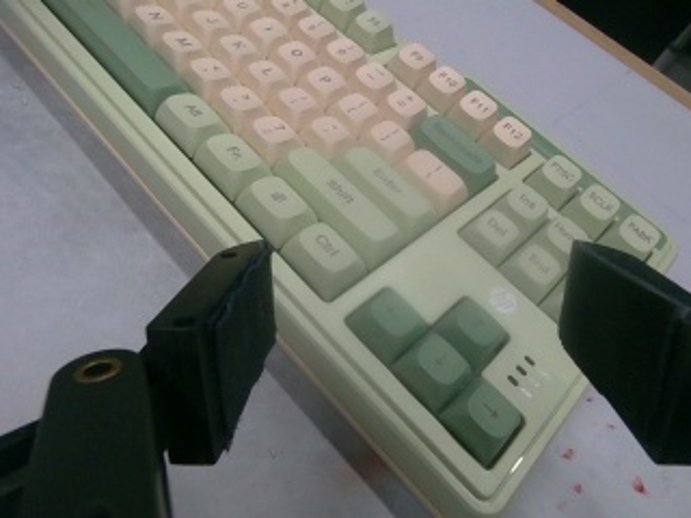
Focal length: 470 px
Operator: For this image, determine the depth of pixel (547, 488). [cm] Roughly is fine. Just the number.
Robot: 15
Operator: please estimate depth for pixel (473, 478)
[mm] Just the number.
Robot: 121
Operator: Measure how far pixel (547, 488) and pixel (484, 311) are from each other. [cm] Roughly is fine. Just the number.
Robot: 6
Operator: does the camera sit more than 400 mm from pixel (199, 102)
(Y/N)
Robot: N
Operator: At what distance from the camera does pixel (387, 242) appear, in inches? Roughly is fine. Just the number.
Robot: 6
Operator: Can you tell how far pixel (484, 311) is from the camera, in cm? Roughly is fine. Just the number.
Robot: 15
